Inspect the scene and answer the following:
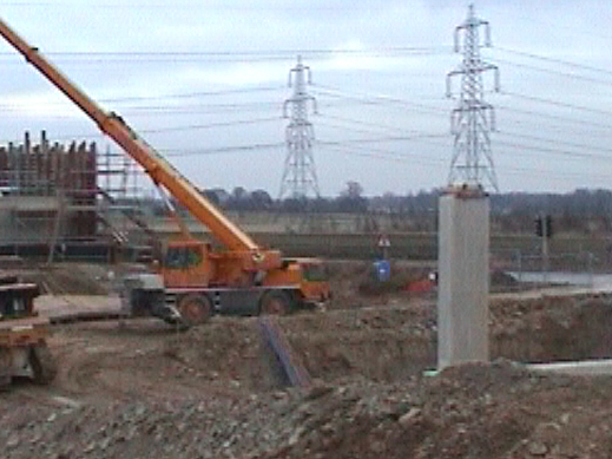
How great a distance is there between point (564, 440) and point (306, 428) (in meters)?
2.95

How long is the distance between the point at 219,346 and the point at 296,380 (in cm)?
189

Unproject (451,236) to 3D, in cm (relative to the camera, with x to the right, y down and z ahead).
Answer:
(223, 11, 2142)

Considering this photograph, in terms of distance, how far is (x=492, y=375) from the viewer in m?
17.2

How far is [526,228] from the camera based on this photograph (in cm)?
8000

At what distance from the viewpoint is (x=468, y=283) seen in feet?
70.6

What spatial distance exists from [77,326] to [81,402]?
10.8 m

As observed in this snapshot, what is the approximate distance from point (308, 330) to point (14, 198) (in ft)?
73.6

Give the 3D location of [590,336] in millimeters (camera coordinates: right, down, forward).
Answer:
(7400, 2794, 36345)

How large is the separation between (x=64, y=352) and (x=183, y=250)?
5291 millimetres

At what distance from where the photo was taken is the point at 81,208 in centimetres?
5127

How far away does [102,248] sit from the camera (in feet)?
170

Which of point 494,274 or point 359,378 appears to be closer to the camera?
point 359,378

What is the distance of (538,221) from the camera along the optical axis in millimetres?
34840

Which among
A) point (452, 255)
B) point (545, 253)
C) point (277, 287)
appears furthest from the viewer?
point (545, 253)

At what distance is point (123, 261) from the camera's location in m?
51.6

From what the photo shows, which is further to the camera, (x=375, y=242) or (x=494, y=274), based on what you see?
(x=375, y=242)

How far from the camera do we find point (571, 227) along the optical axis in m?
77.1

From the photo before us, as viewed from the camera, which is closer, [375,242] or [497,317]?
[497,317]

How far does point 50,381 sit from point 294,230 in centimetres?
5098

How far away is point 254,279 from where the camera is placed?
3366cm

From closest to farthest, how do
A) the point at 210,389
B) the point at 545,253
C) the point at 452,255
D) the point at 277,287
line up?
the point at 452,255, the point at 210,389, the point at 277,287, the point at 545,253

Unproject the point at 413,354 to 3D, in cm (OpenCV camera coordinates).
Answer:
(256, 299, 3332)
